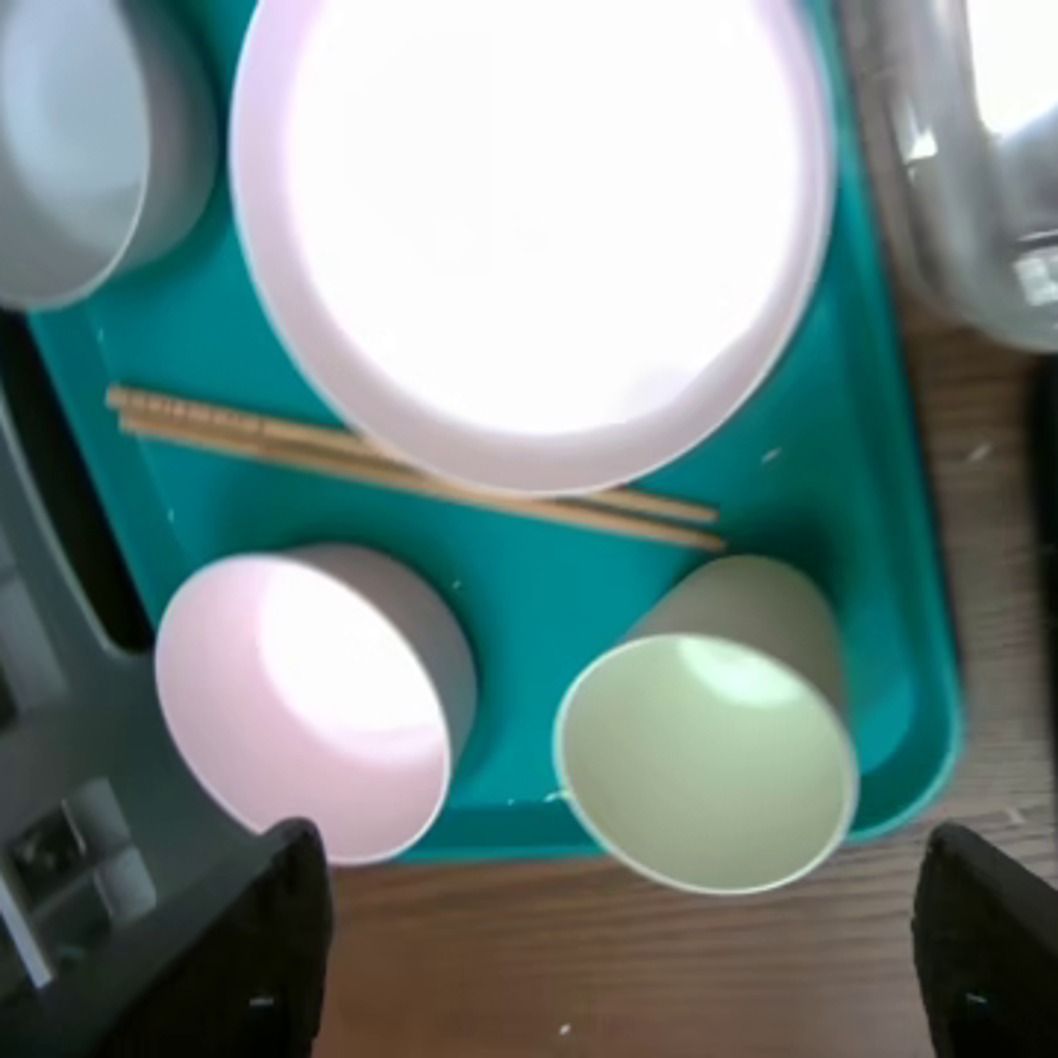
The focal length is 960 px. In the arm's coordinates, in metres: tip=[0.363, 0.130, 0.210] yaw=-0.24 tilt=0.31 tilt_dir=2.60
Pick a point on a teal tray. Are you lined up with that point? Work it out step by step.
Teal tray: pixel (812, 480)
Spot straight below the gripper: (827, 418)
Gap right in the picture ≈ -0.002 m
Gap up in the picture ≈ -0.020 m
Picture right, in the arm's axes = (cos(yaw), sin(yaw)) = (cos(-0.24), sin(-0.24)) = (0.971, -0.238)
Picture up, in the arm's axes = (-sin(yaw), cos(yaw)) = (0.238, 0.971)
Move = gap right × picture right + gap up × picture up = -0.002 × (0.971, -0.238) + (-0.020) × (0.238, 0.971) = (-0.007, -0.019) m
Target = tip + move = (0.363, 0.130) + (-0.007, -0.019) = (0.356, 0.111) m
Distance to move = √((-0.007)² + (-0.019)²) = 0.02025 m
Lined up (within 0.02 m)? 0.02025 ≥ 0.02, so no
